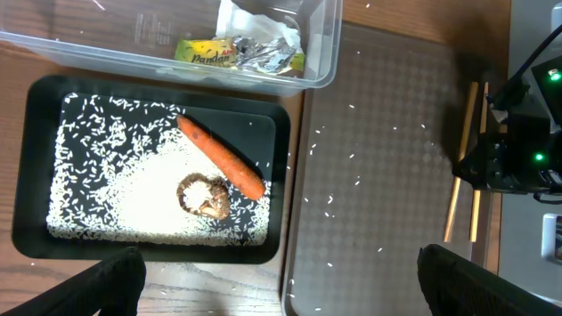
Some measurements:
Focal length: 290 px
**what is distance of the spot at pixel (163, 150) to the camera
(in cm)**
approximately 34.6 cm

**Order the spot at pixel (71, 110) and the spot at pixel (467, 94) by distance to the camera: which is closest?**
the spot at pixel (71, 110)

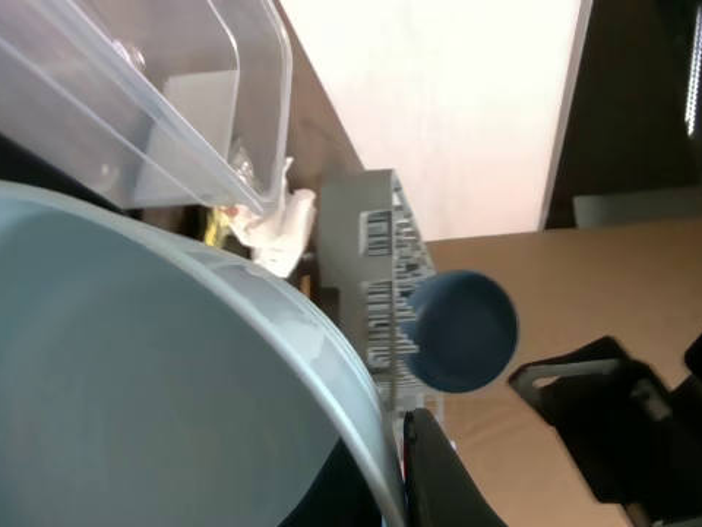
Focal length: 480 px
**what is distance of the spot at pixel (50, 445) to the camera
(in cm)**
approximately 11.8 cm

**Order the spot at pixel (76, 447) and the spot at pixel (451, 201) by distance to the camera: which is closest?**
the spot at pixel (76, 447)

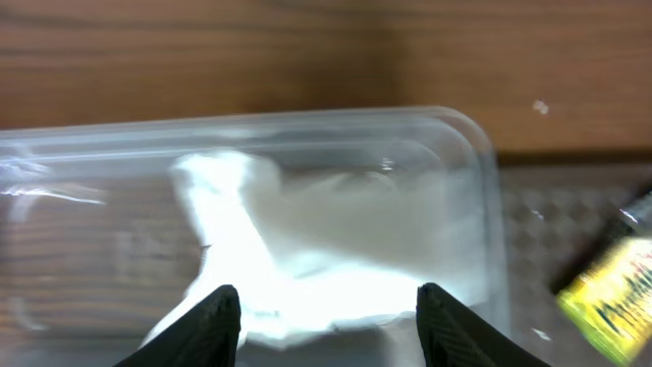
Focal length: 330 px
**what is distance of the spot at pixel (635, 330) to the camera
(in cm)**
approximately 19.3 cm

